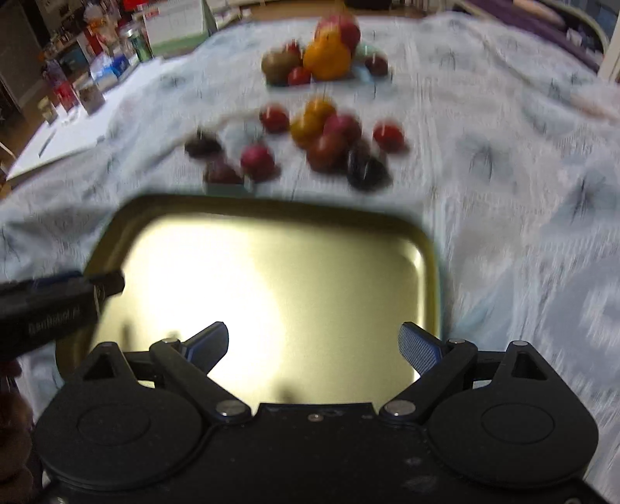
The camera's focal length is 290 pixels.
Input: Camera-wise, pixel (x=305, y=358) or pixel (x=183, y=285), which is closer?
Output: pixel (x=305, y=358)
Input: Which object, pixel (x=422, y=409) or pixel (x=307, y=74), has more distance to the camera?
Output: pixel (x=307, y=74)
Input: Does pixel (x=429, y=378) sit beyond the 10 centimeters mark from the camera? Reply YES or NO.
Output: NO
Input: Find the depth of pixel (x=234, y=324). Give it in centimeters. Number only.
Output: 21.9
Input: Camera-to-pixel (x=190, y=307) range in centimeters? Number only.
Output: 22.7
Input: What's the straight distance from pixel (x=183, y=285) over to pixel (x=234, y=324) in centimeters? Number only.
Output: 6.4
